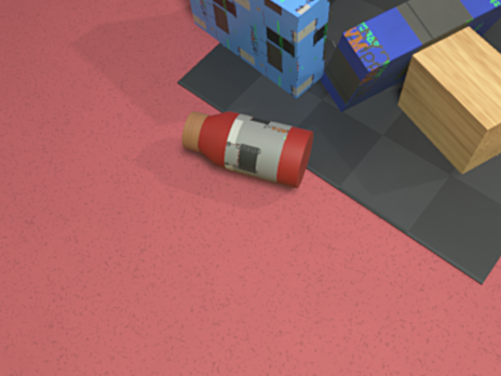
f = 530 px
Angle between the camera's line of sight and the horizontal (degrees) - 63 degrees
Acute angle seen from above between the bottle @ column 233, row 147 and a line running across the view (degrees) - 19 degrees
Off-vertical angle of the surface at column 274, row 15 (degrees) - 0 degrees
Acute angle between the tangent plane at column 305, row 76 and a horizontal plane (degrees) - 90 degrees
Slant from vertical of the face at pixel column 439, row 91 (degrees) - 1 degree
